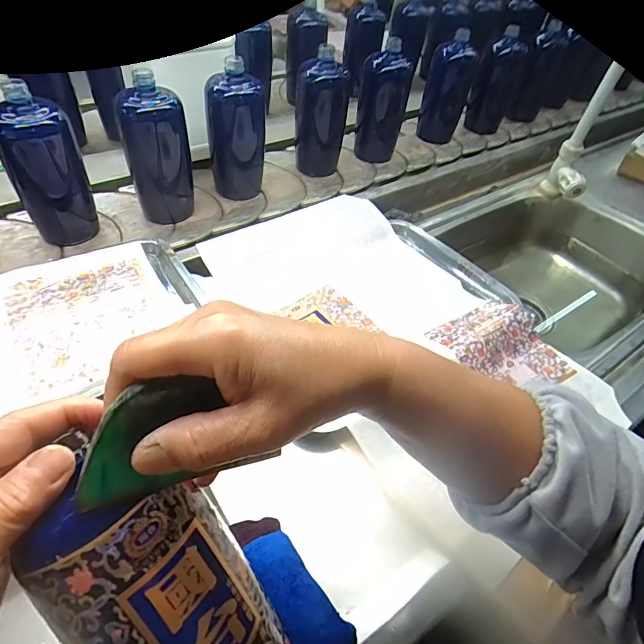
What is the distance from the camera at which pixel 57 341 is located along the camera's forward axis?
44.7cm

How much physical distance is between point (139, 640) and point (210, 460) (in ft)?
0.280

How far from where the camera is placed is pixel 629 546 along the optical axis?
227 millimetres

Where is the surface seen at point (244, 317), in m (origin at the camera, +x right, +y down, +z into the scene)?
(-0.033, -0.002, 0.187)

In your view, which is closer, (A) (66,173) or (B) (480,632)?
(B) (480,632)

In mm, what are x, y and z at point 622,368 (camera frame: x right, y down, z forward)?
(384, 59, 555)

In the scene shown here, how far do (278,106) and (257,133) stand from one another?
0.397 m

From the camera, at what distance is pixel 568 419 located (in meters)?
0.234

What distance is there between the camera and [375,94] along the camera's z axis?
75.6 centimetres

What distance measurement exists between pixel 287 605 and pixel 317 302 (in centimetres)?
35.1

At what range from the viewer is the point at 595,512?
0.223 meters

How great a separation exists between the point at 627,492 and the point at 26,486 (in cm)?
29.4

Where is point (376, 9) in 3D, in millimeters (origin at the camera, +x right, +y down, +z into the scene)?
(120, -685, 952)

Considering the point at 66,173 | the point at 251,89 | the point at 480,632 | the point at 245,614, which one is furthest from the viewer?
the point at 251,89

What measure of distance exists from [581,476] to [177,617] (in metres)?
0.206

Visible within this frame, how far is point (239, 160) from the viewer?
0.654 meters

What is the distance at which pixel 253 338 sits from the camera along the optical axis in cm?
18.0

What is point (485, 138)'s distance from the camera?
93.1cm

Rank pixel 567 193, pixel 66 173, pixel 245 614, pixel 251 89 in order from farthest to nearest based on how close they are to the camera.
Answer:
pixel 567 193 > pixel 251 89 > pixel 66 173 > pixel 245 614

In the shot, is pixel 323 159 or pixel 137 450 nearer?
pixel 137 450

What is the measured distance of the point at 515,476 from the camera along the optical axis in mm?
228

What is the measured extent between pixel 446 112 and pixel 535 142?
0.699 ft

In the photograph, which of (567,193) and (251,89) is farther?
(567,193)
